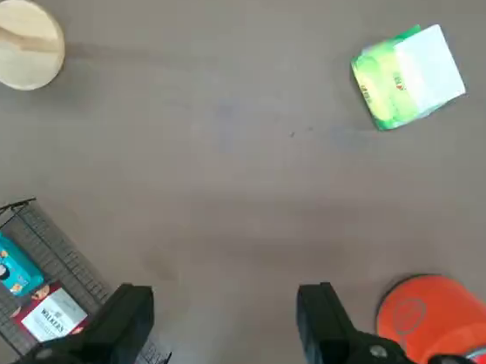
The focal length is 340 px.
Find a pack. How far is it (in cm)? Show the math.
Pixel: (406, 77)
Endpoints: (391, 38), (425, 115)
Apparent size = sqrt((425 - 391)^2 + (115 - 38)^2) = 84 px
True size: about 12.7 cm
Depth = focal length * true size / apparent size = 340 * 12.7 / 84 = 51.4 cm
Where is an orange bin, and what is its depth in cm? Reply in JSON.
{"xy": [442, 320], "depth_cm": 47.5}
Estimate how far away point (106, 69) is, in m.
0.592
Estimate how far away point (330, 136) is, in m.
0.587
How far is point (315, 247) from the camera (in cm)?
61.3
